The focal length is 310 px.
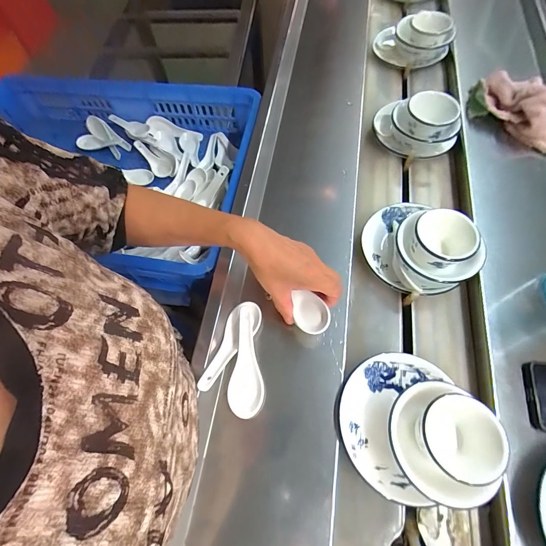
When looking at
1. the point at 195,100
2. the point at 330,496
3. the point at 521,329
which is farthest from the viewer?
the point at 195,100

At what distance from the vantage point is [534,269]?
1.467 ft

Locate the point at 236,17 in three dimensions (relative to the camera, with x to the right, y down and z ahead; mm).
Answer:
(-114, -769, 958)

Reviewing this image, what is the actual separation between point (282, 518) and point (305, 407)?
112 mm

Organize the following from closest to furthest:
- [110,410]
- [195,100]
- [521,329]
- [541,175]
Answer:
[110,410]
[521,329]
[541,175]
[195,100]

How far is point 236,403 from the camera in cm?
35.0

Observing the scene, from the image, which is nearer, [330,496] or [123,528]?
[123,528]

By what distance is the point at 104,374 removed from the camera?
7.30 inches

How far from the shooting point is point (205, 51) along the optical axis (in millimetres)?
1083

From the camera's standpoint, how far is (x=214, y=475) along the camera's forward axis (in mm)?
362

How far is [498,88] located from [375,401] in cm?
56.7

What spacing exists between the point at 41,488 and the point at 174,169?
603 mm

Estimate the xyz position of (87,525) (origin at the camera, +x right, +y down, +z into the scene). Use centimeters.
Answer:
(-9.8, 13.3, 15.0)

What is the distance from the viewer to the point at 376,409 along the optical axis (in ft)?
1.21

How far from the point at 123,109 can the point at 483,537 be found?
0.95m

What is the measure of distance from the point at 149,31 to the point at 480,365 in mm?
1544

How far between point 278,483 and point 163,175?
23.26 inches

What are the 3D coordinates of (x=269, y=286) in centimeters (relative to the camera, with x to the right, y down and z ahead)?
(-0.4, 1.7, 35.9)

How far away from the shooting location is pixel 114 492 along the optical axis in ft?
0.54

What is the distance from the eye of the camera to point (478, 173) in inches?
20.70

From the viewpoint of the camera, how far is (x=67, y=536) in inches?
5.49

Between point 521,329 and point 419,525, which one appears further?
point 521,329
